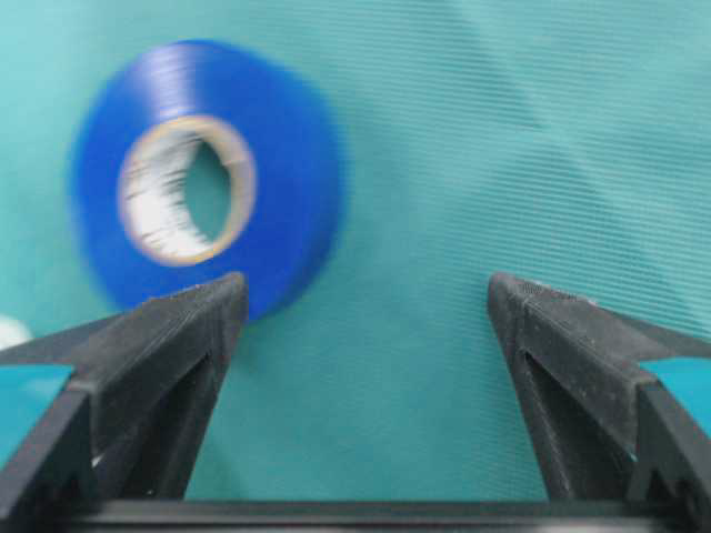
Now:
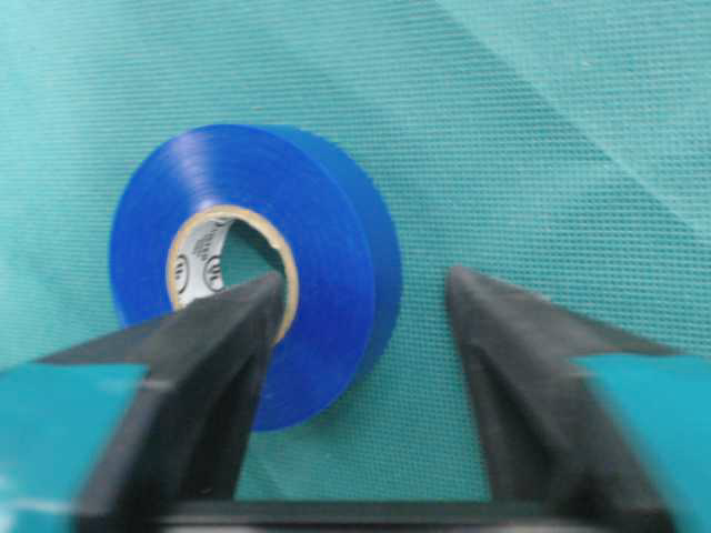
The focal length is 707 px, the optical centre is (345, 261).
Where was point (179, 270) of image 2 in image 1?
[135, 175]
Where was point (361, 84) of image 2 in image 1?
[332, 29]
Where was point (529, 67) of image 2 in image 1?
[485, 34]
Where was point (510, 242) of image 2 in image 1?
[444, 192]
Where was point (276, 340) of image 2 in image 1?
moved
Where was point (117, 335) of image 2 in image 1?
on the gripper
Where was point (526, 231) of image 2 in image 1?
[460, 184]
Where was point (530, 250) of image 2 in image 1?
[461, 201]
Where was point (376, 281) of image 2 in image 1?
[317, 204]
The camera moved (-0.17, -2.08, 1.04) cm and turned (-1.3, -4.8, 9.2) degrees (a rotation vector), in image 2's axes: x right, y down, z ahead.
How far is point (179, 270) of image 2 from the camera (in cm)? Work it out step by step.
In image 1: (135, 175)
Lens distortion: small
Without the rotation = (135, 175) rotated by (1.3, 4.8, -9.2) degrees = (185, 190)
Shift in y = 190 - 270 = -80 px
Pixels from centre = 190 - 261 = -71 px
Depth = (focal length × move down - pixels from centre × move ahead) / shift = (707 × (-2.08) - (-71) × 1.04) / (-80) = (-1470.56 - (-73.84)) / (-80) = -1396.72 / (-80) = 17.5 cm
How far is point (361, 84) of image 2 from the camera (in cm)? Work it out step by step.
In image 1: (332, 29)
Lens distortion: small
Without the rotation = (332, 29) rotated by (1.3, 4.8, -9.2) degrees = (353, 12)
Shift in y = 12 - 84 = -72 px
Pixels from centre = 12 - 261 = -249 px
Depth = (focal length × move down - pixels from centre × move ahead) / shift = (707 × (-2.08) - (-249) × 1.04) / (-72) = (-1470.56 - (-258.96)) / (-72) = -1211.6 / (-72) = 16.8 cm
